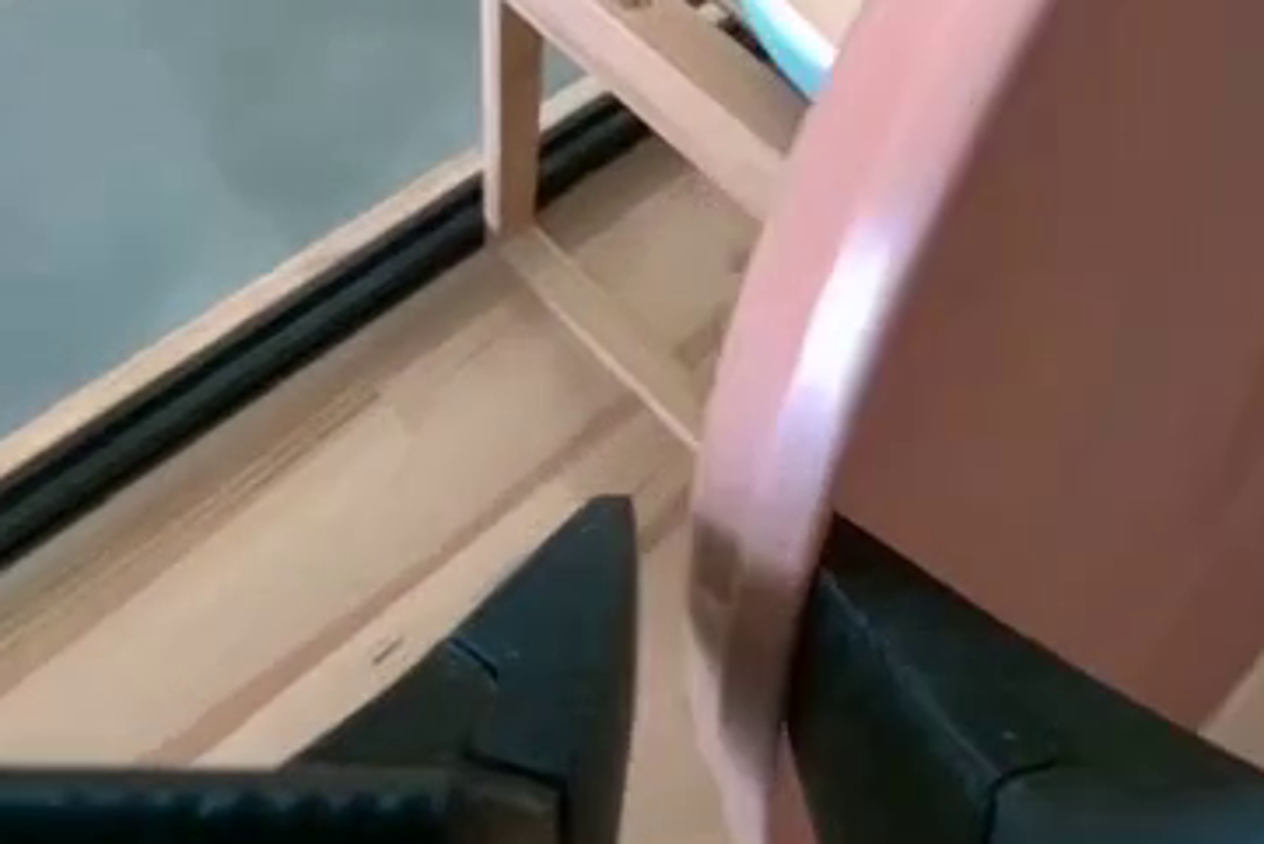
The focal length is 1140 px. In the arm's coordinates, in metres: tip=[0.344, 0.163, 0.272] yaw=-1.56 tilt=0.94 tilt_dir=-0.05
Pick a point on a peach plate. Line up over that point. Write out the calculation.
Peach plate: at (1174, 120)
Going straight down, the gripper lands at: (721, 549)
Gap right in the picture: about 0.065 m
Gap up in the picture: about 0.063 m
Picture right, in the arm's axes = (cos(yaw), sin(yaw)) = (cos(-1.56), sin(-1.56)) = (0.011, -1.000)
Picture up, in the arm's axes = (-sin(yaw), cos(yaw)) = (1.000, 0.011)
Move = gap right * picture right + gap up * picture up = 0.065 * (0.011, -1.000) + 0.063 * (1.000, 0.011) = (0.064, -0.064) m
Target = tip + move = (0.344, 0.163) + (0.064, -0.064) = (0.408, 0.099) m
Distance to move = sqrt(0.064^2 + (-0.064)^2) = 0.091 m
Already lined up (within 0.02 m)? 0.091 >= 0.02, so no
